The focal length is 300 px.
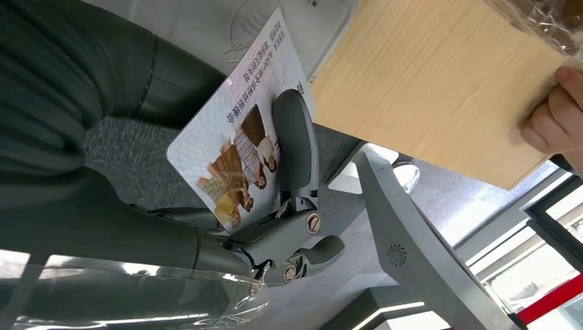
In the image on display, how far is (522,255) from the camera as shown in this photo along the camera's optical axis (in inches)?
116.03

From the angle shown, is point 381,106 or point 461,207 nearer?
point 381,106

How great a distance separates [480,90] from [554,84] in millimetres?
119

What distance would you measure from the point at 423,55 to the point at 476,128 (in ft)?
0.514

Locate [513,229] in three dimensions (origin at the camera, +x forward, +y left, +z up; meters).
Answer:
(2.771, -2.113, -0.573)

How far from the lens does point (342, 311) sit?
2.952m

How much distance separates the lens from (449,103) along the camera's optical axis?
0.307 m

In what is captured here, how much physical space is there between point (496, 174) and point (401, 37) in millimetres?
333

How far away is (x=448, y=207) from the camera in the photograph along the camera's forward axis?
2.303 m

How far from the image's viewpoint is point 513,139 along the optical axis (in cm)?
39.7

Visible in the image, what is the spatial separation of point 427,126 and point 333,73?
0.146 meters

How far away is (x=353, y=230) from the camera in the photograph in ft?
6.450

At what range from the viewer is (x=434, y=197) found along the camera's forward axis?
2.108 metres

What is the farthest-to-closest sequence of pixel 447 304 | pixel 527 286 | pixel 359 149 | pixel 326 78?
pixel 527 286 > pixel 359 149 > pixel 447 304 > pixel 326 78

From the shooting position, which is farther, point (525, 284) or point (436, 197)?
point (525, 284)

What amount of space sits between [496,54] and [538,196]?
10.380 ft

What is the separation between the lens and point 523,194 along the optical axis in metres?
2.653

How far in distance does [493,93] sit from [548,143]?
12.0 centimetres

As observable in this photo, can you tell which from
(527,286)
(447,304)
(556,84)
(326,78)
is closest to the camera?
(326,78)

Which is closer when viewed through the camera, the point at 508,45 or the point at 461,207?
the point at 508,45

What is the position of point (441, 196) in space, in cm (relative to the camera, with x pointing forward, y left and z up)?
(212.8, -108.7, -19.9)

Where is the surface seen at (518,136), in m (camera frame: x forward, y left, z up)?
(0.396, -0.308, 0.044)

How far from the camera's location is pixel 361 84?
25.2 centimetres
